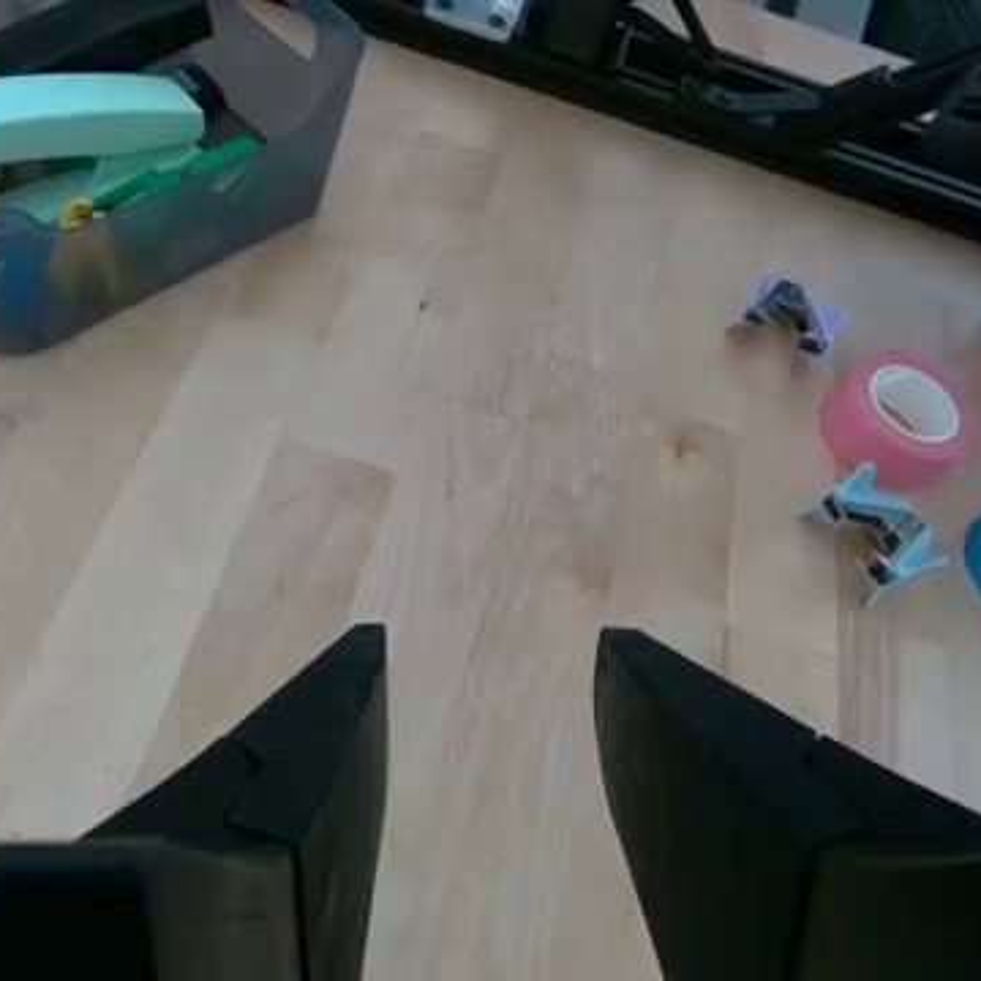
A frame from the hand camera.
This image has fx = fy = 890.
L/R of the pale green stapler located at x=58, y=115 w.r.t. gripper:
left
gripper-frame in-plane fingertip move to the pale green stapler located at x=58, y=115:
left: 146 millimetres, then up: 79 millimetres
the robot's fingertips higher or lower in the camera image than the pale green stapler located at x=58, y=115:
lower
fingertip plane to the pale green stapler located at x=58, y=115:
275 millimetres
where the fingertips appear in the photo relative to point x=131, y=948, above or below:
above
